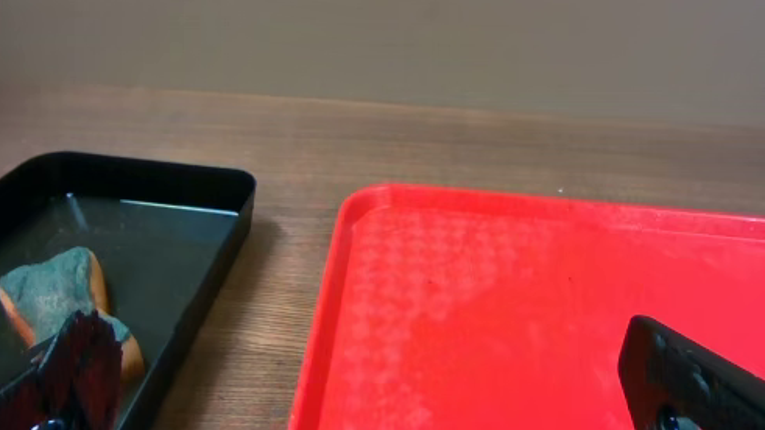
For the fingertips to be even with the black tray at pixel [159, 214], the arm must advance 26.9 cm.
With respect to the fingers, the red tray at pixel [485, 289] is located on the right.
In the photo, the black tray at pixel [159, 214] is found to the left of the gripper.
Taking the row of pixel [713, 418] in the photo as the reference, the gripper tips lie above it.
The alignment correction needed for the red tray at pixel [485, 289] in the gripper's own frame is 8.0 cm to the right and 15.7 cm down.
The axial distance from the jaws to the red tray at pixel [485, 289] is 20.5 cm.
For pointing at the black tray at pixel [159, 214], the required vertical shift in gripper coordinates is down.
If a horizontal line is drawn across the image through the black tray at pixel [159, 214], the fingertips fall below it.
